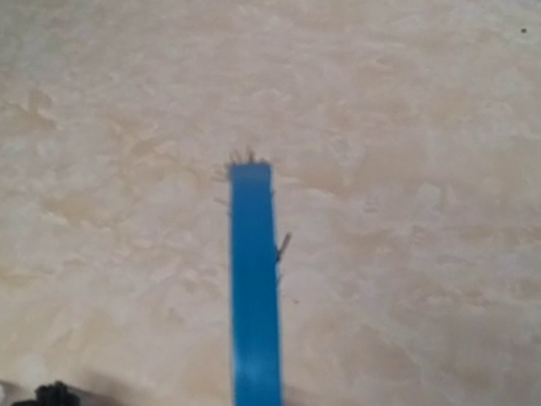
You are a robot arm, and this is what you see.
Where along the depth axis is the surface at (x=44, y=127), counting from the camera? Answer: Maybe 0.426m.
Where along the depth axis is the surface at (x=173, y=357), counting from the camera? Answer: Maybe 0.310m.
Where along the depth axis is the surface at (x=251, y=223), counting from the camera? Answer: Maybe 0.129m.
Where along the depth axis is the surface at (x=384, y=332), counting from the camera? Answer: Maybe 0.307m.
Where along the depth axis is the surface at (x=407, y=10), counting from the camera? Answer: Maybe 0.464m.
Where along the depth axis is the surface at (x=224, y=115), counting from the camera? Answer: Maybe 0.413m.
